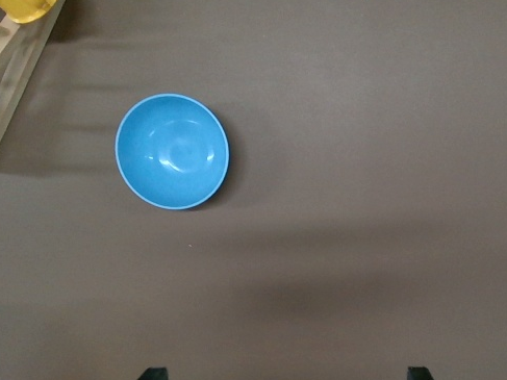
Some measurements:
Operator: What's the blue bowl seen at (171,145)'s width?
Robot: 13.1 centimetres.
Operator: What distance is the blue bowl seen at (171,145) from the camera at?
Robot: 51.1 centimetres.
